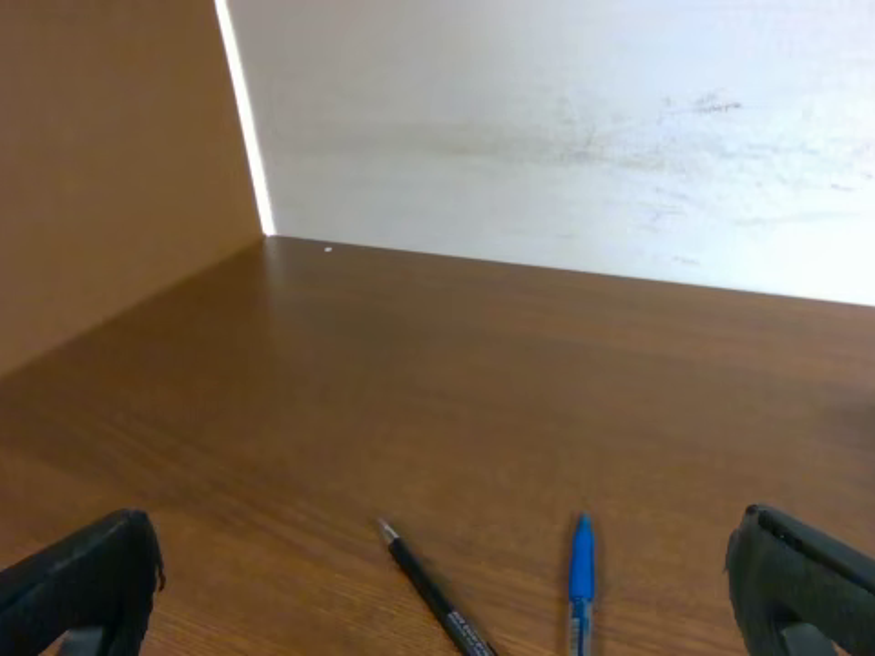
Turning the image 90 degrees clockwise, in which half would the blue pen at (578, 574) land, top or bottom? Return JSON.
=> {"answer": "bottom"}
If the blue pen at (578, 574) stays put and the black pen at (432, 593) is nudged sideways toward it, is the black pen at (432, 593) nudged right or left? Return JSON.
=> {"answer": "right"}
